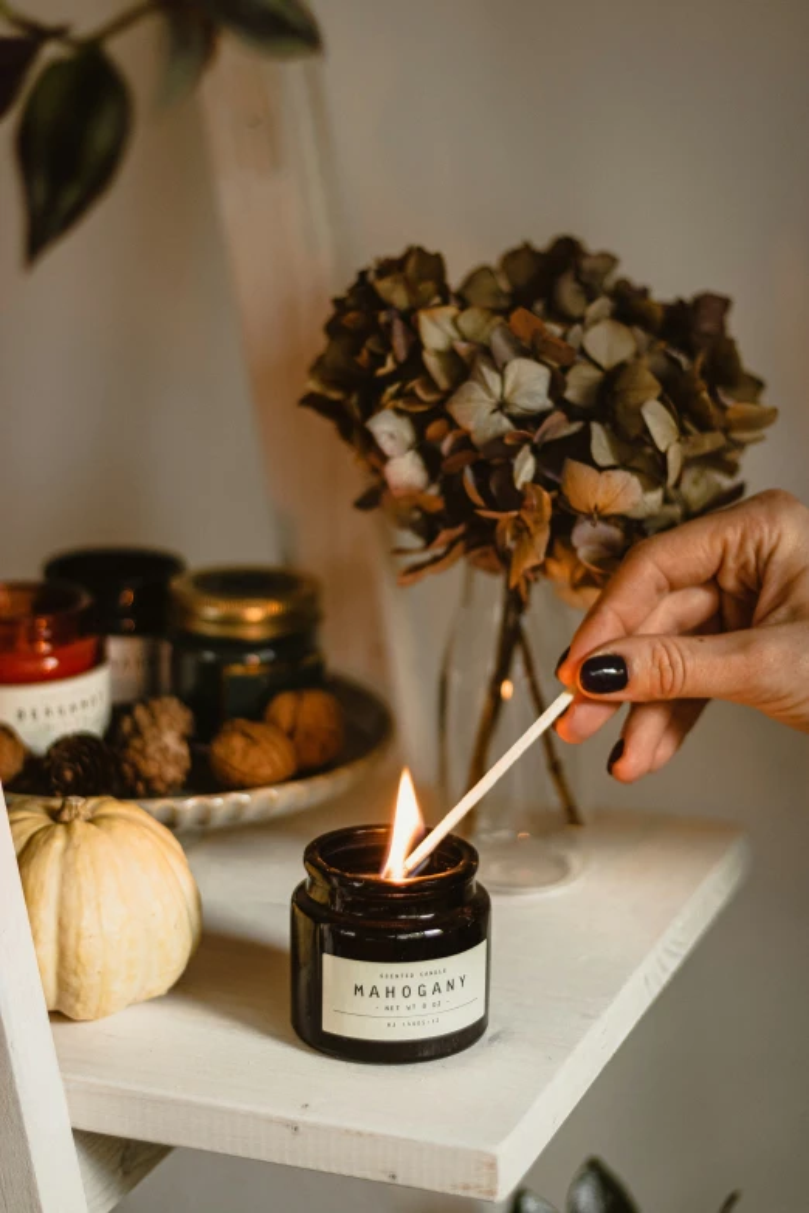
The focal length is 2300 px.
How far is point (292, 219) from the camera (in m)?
1.11
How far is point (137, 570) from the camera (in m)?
1.08
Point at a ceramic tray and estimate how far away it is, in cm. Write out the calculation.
Pixel: (293, 790)
Edge pixels: (169, 828), (389, 722)
Span in the image = sqrt((389 - 169)^2 + (828 - 722)^2) = 244 px
Actual span ≈ 10.1 cm
Distance from the camera = focal length * actual span / span in the image = 2300 * 10.1 / 244 = 95.2 cm
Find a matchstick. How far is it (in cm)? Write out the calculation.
Pixel: (487, 783)
Edge pixels: (405, 872), (571, 691)
Span in the image = sqrt((571 - 405)^2 + (872 - 691)^2) = 246 px
Actual span ≈ 8.8 cm
Distance from the camera = focal length * actual span / span in the image = 2300 * 8.8 / 246 = 82.3 cm
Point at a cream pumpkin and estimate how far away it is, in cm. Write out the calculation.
Pixel: (104, 902)
Edge pixels: (72, 797), (135, 1001)
Span in the image = sqrt((135 - 72)^2 + (1001 - 797)^2) = 214 px
Actual span ≈ 7.5 cm
Distance from the camera = focal length * actual span / span in the image = 2300 * 7.5 / 214 = 80.6 cm
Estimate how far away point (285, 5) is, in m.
1.13
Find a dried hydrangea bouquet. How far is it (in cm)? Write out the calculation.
Pixel: (535, 428)
Edge pixels: (340, 298), (679, 521)
Span in the image = sqrt((679 - 340)^2 + (521 - 298)^2) = 406 px
Actual span ≈ 16.2 cm
Distance from the camera = focal length * actual span / span in the image = 2300 * 16.2 / 406 = 91.8 cm
